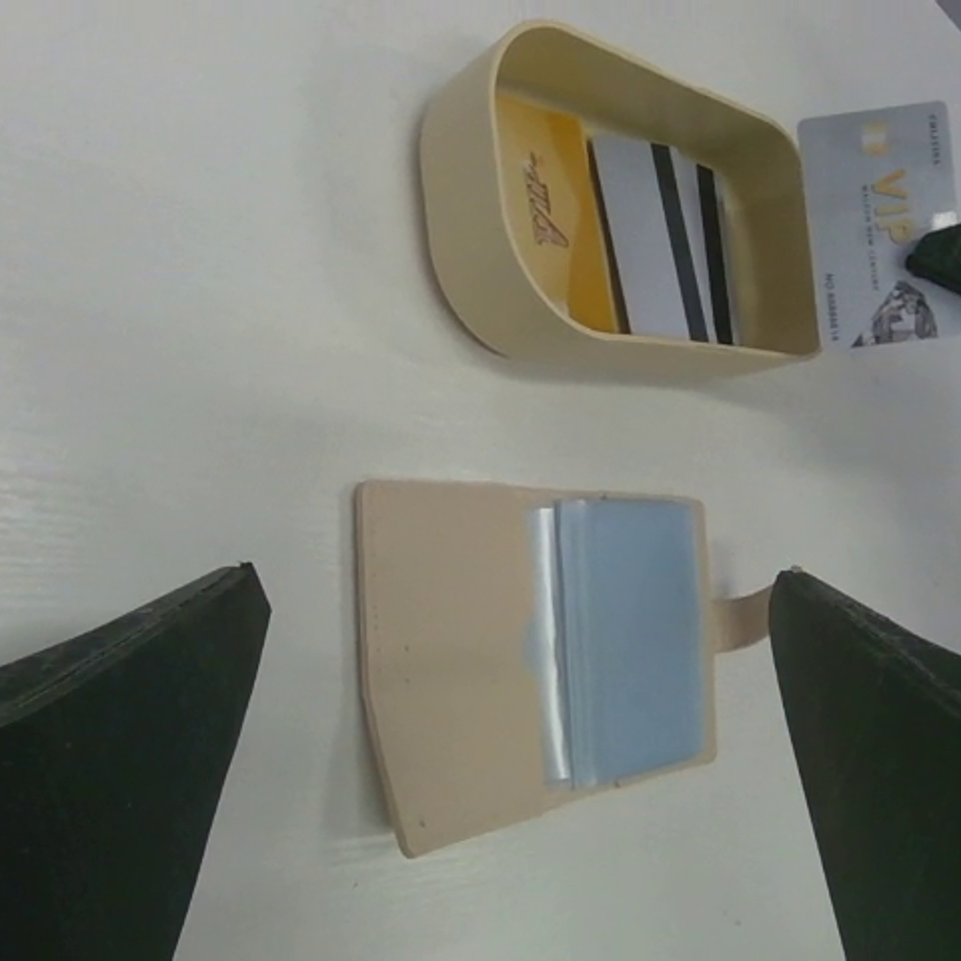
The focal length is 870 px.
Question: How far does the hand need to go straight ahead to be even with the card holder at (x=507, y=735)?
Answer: approximately 31 mm

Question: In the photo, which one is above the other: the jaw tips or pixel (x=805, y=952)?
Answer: the jaw tips

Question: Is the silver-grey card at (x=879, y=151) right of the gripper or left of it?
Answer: right

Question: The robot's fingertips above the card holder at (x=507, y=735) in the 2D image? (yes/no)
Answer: yes

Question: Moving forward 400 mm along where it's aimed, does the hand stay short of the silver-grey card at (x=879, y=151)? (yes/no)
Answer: no

